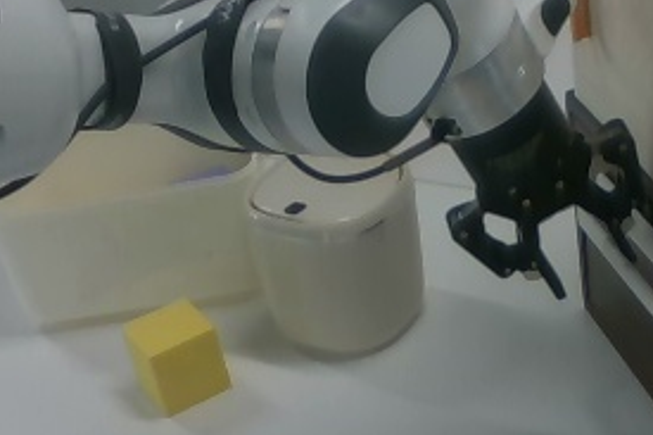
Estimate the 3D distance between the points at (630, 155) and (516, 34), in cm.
13.5
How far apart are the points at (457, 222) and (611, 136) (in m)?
0.118
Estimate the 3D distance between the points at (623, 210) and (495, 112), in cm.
15.5
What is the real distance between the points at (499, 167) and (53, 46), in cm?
35.3
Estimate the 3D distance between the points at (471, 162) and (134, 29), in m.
0.233
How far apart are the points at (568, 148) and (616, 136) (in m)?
0.035
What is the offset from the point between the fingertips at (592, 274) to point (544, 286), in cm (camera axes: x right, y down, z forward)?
-3.5, 0.8, -1.0
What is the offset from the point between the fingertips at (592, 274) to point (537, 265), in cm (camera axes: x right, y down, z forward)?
-4.1, -0.7, -3.1
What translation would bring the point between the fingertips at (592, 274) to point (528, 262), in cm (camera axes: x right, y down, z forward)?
-4.8, -0.8, -3.3
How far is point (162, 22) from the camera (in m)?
0.833
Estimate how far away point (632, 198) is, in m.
0.981
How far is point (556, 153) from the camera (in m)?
0.924
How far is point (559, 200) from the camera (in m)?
0.972
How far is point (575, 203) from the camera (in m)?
0.968
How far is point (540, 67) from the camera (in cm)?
89.6
